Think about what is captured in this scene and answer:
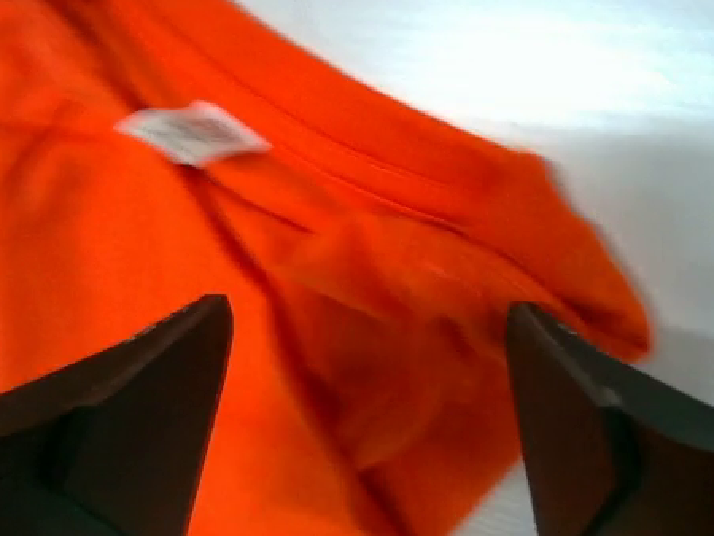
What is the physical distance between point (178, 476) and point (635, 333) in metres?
0.104

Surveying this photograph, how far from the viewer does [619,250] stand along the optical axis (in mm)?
146

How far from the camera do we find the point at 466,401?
0.527ft

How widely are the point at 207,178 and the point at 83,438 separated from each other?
0.366 ft

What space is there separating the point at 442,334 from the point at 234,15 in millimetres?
108

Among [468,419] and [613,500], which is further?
[468,419]

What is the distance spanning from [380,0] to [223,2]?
0.049 metres

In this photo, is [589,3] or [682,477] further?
[589,3]

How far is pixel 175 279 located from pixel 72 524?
0.378 ft

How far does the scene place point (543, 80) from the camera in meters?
0.146

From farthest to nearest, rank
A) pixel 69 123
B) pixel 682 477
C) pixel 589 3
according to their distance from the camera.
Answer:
pixel 69 123
pixel 589 3
pixel 682 477

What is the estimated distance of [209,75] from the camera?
0.584 ft

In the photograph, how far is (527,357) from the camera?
0.127m

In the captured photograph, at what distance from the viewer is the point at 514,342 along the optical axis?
14.0 centimetres

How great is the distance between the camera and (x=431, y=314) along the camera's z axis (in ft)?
0.514

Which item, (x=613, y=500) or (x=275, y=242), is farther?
(x=275, y=242)

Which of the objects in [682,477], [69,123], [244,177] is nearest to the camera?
[682,477]

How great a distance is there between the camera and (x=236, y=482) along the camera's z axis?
187mm

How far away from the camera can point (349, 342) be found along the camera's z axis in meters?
0.173

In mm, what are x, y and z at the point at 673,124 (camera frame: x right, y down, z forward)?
(72, -33, 136)

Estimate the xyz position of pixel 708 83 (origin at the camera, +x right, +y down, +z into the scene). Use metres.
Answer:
(0.078, -0.041, 0.132)

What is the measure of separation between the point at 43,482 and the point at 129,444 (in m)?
0.024

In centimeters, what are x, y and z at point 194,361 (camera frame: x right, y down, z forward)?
(-3.2, 1.9, 12.7)
